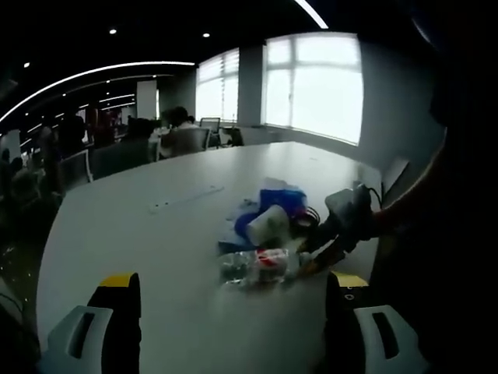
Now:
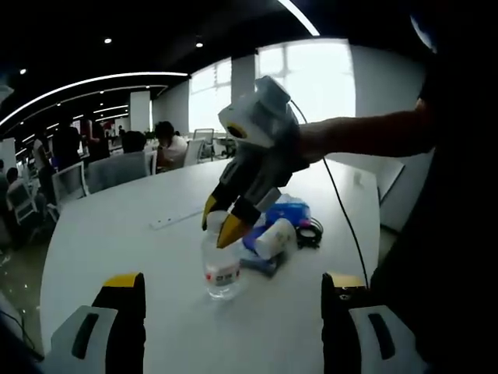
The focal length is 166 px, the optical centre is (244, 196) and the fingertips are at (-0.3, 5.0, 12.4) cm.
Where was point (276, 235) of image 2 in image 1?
[267, 221]
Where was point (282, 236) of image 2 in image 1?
[274, 222]
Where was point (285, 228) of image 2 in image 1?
[278, 215]
